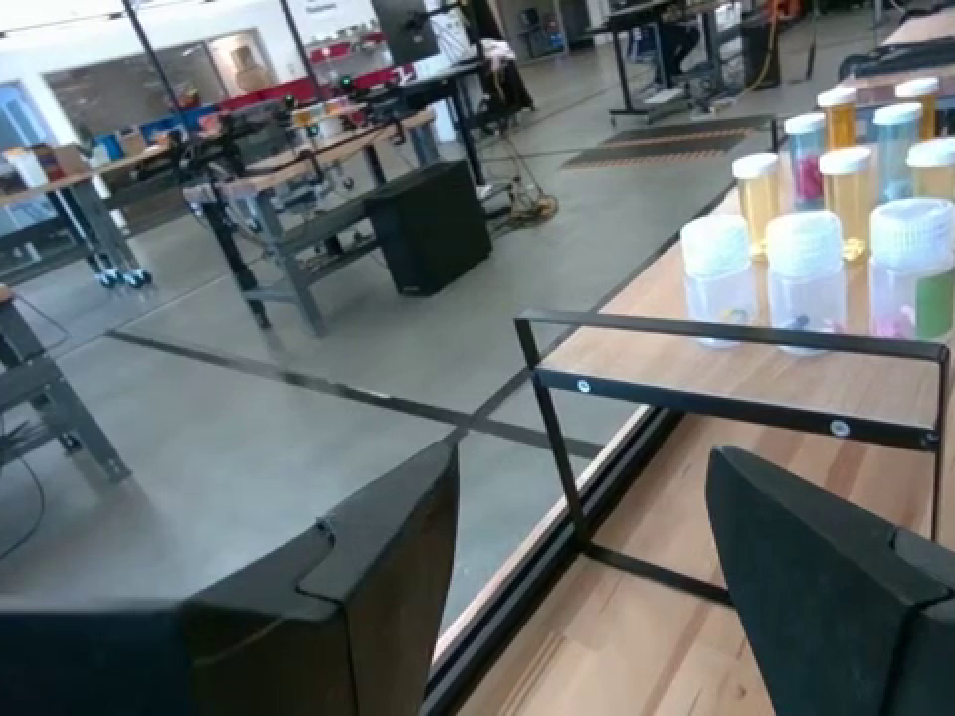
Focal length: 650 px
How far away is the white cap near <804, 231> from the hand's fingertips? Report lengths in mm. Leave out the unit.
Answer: 218
